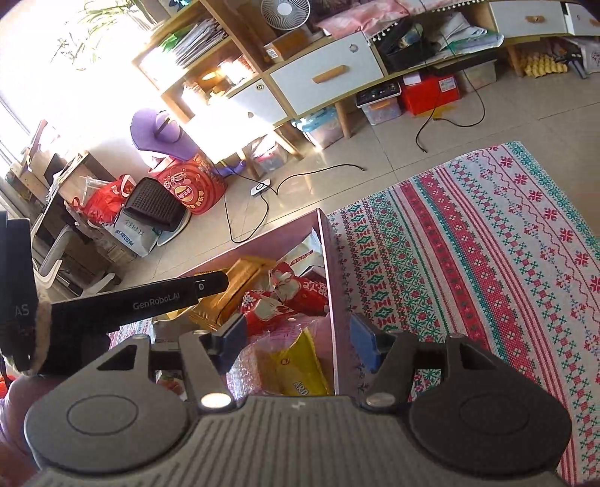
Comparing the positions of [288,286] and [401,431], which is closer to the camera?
[401,431]

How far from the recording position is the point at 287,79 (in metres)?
0.838

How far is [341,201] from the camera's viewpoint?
0.863m

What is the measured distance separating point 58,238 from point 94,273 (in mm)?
534

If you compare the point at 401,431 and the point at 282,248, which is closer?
the point at 401,431

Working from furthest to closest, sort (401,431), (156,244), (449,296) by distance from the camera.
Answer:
(156,244), (449,296), (401,431)

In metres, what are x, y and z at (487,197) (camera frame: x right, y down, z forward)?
(0.194, -0.059, 0.233)

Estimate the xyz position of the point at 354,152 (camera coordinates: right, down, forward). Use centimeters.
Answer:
(21.4, -38.2, 97.8)

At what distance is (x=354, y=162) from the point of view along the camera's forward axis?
37.17 inches

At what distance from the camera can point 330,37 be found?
0.732m

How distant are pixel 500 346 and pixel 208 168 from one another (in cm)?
135.0

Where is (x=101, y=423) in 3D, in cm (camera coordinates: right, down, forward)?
(-4.1, 3.5, 3.9)

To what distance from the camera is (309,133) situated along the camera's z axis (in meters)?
1.060

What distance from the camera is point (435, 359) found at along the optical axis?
81 mm

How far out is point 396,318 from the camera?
0.220m

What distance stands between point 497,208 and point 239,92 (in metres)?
0.949

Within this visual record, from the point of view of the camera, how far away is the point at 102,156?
1.316 m

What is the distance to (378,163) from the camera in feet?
2.862

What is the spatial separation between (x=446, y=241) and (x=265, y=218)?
0.835 m

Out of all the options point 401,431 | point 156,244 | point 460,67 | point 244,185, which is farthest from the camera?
point 156,244

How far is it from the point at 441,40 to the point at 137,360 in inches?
45.33

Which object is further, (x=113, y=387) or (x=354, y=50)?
(x=354, y=50)

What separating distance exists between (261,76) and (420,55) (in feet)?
1.876
